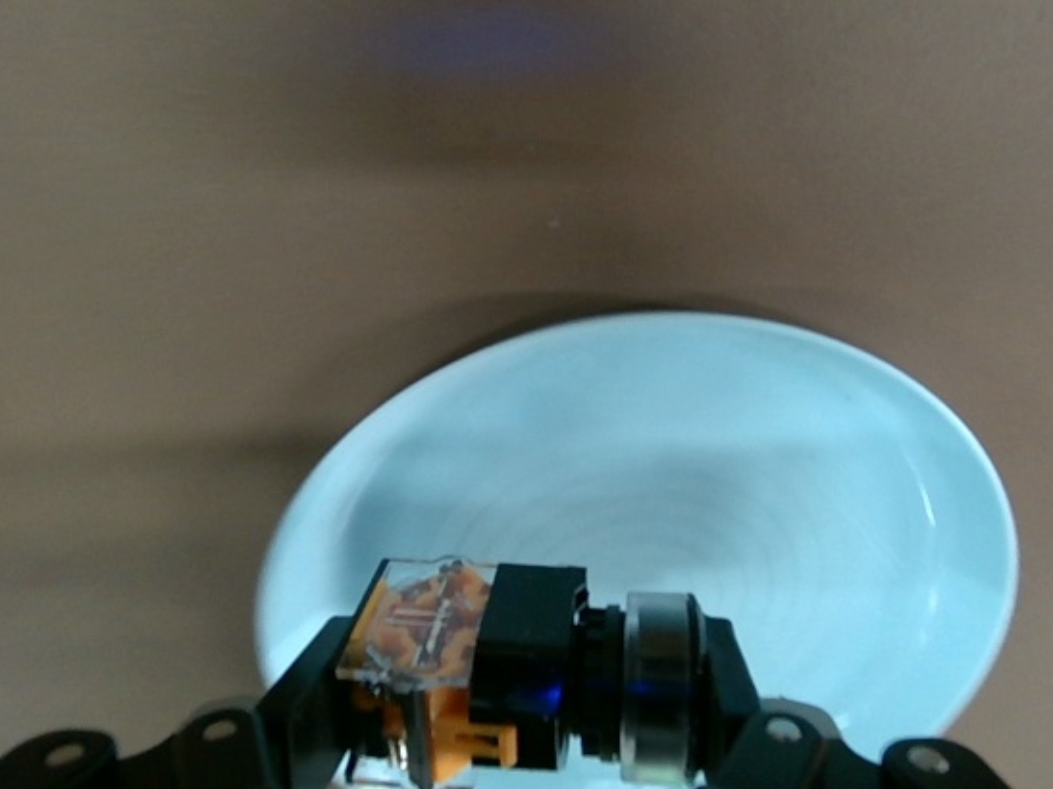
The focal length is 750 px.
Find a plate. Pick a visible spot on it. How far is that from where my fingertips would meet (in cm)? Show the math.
Where the fingertips would meet: pixel (533, 651), depth ≈ 16.4 cm
Plate: pixel (751, 464), depth ≈ 18.4 cm
Forward = object depth - fingertip depth = 18.4 - 16.4 = 2.0 cm
Right of the fingertips ≈ 5.3 cm
Down from the fingertips ≈ -3.9 cm
Distance = sqrt(forward^2 + right^2 + down^2) = sqrt(2.0^2 + 5.3^2 + (-3.9)^2) = 6.9 cm
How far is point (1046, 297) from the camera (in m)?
0.17
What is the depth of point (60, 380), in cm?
16.4
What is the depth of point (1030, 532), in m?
0.20
